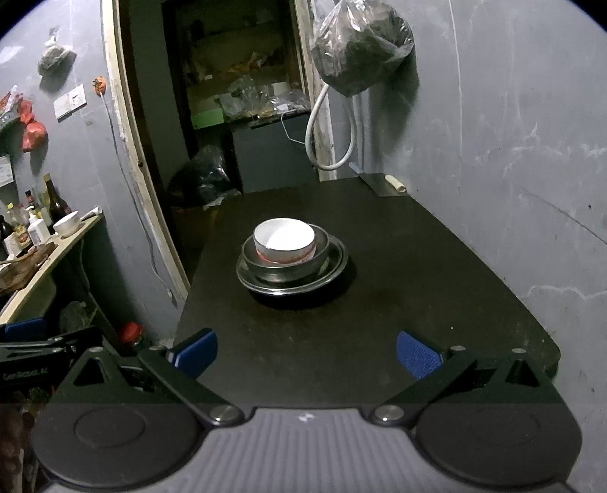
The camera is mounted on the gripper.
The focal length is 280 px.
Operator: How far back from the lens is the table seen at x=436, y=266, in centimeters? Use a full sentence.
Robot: The depth of the table seen at x=436, y=266 is 41.3 centimeters.
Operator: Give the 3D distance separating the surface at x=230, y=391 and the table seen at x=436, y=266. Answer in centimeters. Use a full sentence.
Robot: The distance of the surface at x=230, y=391 from the table seen at x=436, y=266 is about 34.6 centimeters.
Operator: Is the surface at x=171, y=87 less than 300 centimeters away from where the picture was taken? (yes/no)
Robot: Yes.
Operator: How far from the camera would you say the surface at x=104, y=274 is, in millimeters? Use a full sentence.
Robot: The distance between the lens and the surface at x=104, y=274 is 1081 millimeters.
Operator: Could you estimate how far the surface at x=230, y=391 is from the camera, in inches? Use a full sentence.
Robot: The estimated depth of the surface at x=230, y=391 from the camera is 10.8 inches.
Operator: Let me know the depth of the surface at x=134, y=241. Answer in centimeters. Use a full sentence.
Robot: The camera is separated from the surface at x=134, y=241 by 104.4 centimeters.
